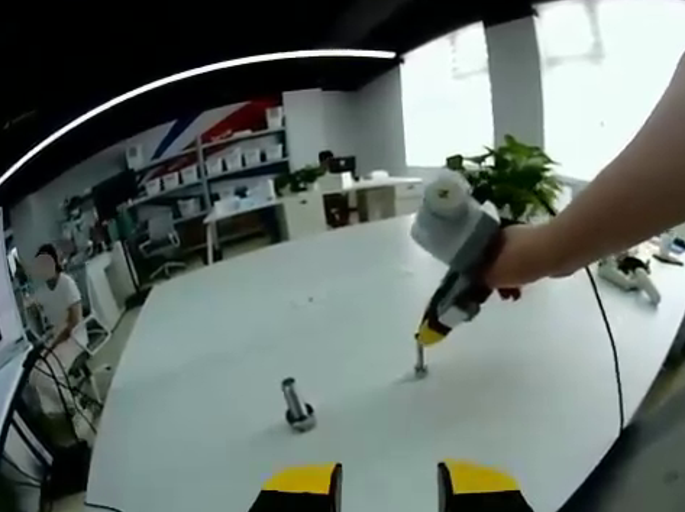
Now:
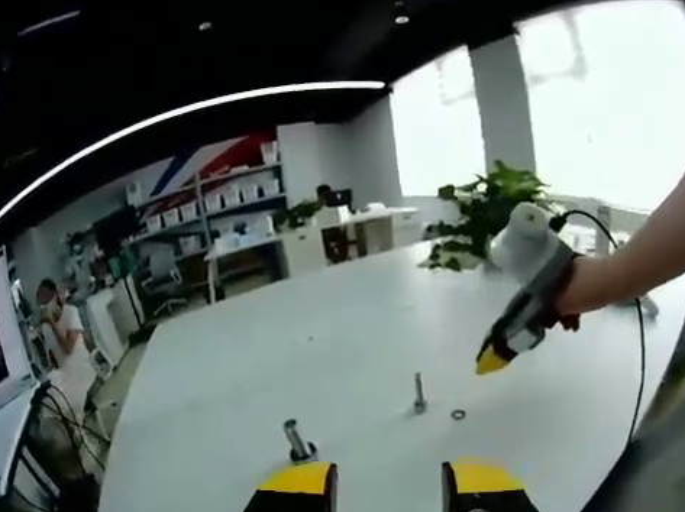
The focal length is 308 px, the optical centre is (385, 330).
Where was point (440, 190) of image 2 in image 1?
[449, 159]
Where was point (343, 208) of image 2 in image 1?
[347, 175]
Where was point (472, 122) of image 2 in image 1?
[483, 97]
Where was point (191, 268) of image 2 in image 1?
[190, 231]
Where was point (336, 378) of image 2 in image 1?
[335, 339]
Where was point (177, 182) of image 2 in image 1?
[178, 146]
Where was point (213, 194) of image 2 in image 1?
[215, 158]
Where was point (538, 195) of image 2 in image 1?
[546, 173]
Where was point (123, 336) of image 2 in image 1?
[119, 299]
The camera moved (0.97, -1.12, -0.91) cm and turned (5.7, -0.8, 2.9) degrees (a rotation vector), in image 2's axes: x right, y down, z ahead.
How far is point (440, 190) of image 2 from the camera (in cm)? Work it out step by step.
Match in image 1: (449, 159)
Lens distortion: too large to triangulate
Depth by eye ≈ 95.3 cm
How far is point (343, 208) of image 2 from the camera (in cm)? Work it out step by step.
Match in image 1: (347, 175)
Lens distortion: too large to triangulate
Depth by eye ≈ 314.0 cm
